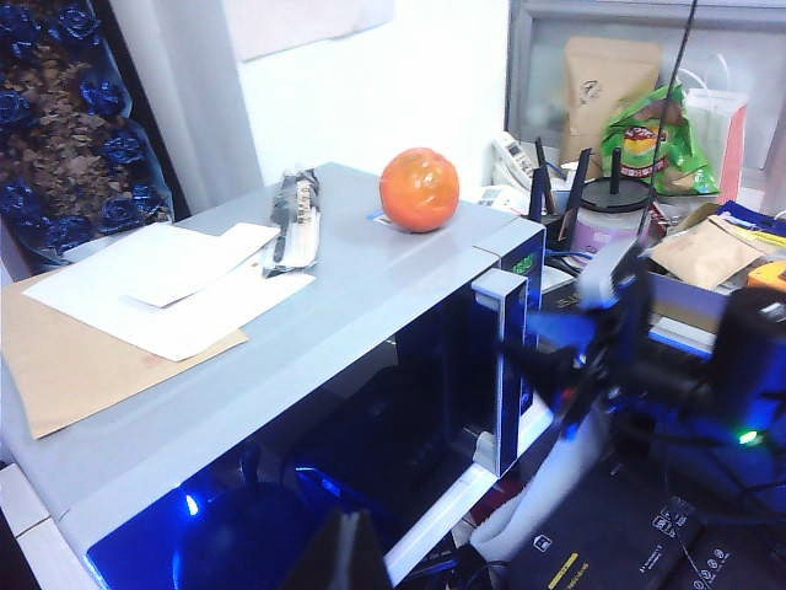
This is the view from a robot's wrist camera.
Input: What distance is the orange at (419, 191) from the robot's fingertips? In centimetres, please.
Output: about 42.2 centimetres
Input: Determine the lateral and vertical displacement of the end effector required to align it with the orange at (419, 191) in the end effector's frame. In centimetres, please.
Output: 1.9 centimetres right and 7.9 centimetres down
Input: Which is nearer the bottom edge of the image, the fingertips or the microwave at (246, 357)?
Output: the fingertips
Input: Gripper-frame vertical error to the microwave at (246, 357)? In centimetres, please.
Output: 15.1 centimetres down
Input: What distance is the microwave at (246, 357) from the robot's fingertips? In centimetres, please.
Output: about 31.9 centimetres
